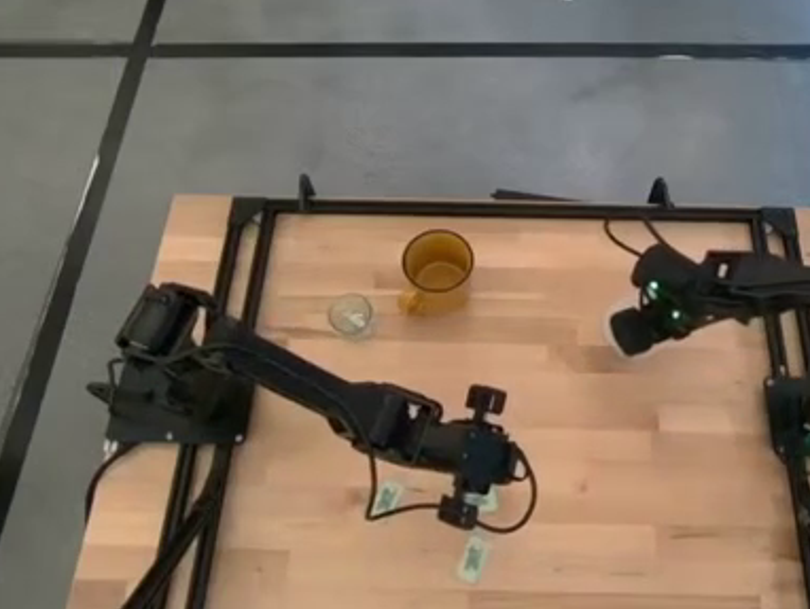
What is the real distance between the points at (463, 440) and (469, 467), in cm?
3.1
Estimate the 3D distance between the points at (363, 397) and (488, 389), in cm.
19.3
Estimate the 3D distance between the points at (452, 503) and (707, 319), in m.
0.401
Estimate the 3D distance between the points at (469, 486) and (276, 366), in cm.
30.5
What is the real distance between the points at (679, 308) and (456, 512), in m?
0.393
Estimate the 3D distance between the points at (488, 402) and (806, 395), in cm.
43.8
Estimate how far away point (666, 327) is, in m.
0.946
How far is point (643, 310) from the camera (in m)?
0.978
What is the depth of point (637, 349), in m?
0.932
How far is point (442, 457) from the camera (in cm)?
74.1
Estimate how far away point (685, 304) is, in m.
0.885
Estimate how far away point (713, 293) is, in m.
0.854
